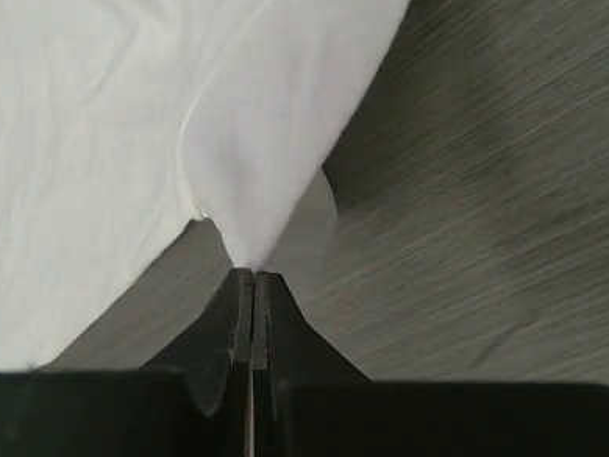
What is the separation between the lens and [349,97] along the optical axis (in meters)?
0.24

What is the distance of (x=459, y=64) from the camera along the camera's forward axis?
0.26 metres

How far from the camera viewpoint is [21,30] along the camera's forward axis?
450 mm

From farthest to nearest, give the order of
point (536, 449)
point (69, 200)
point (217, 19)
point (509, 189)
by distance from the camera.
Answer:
point (69, 200)
point (217, 19)
point (509, 189)
point (536, 449)

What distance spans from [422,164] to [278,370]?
0.20m

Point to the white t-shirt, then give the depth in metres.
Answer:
(124, 67), 0.366 metres

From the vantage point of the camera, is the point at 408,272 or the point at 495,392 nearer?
the point at 495,392

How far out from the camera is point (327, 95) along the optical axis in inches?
9.73

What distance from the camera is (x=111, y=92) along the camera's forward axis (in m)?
0.38

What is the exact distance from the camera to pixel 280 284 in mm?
130

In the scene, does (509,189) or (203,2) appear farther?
(203,2)

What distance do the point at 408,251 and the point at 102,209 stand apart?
214 millimetres

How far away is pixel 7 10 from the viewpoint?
0.46 meters

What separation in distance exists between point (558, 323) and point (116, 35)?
0.30 meters

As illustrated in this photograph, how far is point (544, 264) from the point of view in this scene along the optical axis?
0.24 m

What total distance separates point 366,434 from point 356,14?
238 millimetres

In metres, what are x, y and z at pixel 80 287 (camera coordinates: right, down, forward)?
(-0.154, 0.041, 0.412)

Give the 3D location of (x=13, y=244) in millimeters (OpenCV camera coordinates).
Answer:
(-227, 12, 462)
